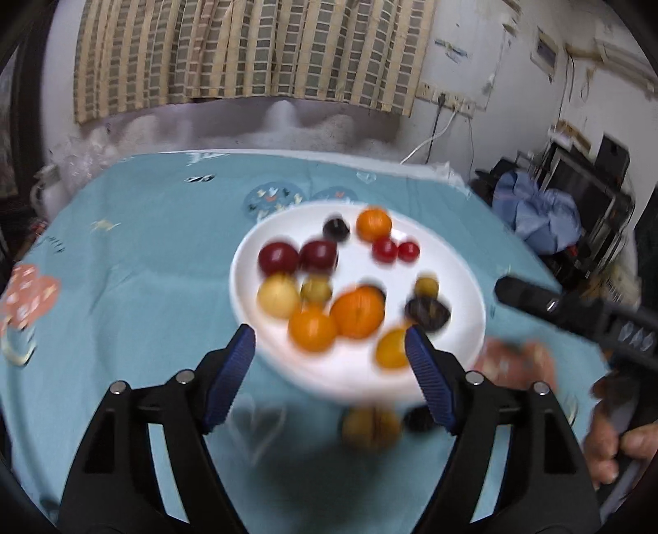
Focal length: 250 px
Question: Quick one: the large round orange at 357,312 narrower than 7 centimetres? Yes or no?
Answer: yes

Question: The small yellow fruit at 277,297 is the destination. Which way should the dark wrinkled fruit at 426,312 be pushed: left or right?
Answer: left

